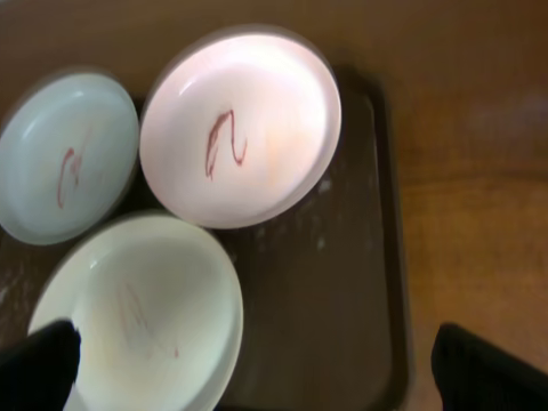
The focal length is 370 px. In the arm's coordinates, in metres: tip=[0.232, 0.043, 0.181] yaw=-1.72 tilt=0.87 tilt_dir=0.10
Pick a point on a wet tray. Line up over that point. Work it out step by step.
Wet tray: pixel (323, 354)
Going straight down, the gripper lands at: (328, 354)
Gap right in the picture ≈ -0.004 m
Gap up in the picture ≈ -0.001 m
Picture right, in the arm's axes = (cos(yaw), sin(yaw)) = (cos(-1.72), sin(-1.72)) = (-0.149, -0.989)
Picture up, in the arm's axes = (-sin(yaw), cos(yaw)) = (0.989, -0.149)
Move = gap right × picture right + gap up × picture up = -0.004 × (-0.149, -0.989) + (-0.001) × (0.989, -0.149) = (0.000, 0.004) m
Goal = tip + move = (0.232, 0.043) + (0.000, 0.004) = (0.232, 0.047) m
Distance to move = √(0.000² + 0.004²) = 0.004 m
Lined up already (within 0.02 m)? 0.004 < 0.02, so yes
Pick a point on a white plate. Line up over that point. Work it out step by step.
White plate: pixel (144, 287)
Going straight down, the gripper lands at: (328, 354)
Gap right in the picture ≈ -0.155 m
Gap up in the picture ≈ 0.055 m
Picture right, in the arm's axes = (cos(yaw), sin(yaw)) = (cos(-1.72), sin(-1.72)) = (-0.149, -0.989)
Picture up, in the arm's axes = (-sin(yaw), cos(yaw)) = (0.989, -0.149)
Move = gap right × picture right + gap up × picture up = -0.155 × (-0.149, -0.989) + 0.055 × (0.989, -0.149) = (0.077, 0.145) m
Goal = tip + move = (0.232, 0.043) + (0.077, 0.145) = (0.309, 0.188) m
Distance to move = √(0.077² + 0.145²) = 0.164 m
Lined up already (within 0.02 m)? 0.164 ≥ 0.02, so no
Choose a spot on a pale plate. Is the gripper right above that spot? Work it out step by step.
Pale plate: pixel (240, 131)
Going straight down, the gripper lands at: (328, 354)
Gap right in the picture ≈ -0.066 m
Gap up in the picture ≈ 0.192 m
Picture right, in the arm's axes = (cos(yaw), sin(yaw)) = (cos(-1.72), sin(-1.72)) = (-0.149, -0.989)
Picture up, in the arm's axes = (-sin(yaw), cos(yaw)) = (0.989, -0.149)
Move = gap right × picture right + gap up × picture up = -0.066 × (-0.149, -0.989) + 0.192 × (0.989, -0.149) = (0.200, 0.037) m
Goal = tip + move = (0.232, 0.043) + (0.200, 0.037) = (0.432, 0.080) m
Distance to move = √(0.200² + 0.037²) = 0.203 m
Lined up (within 0.02 m)? 0.203 ≥ 0.02, so no
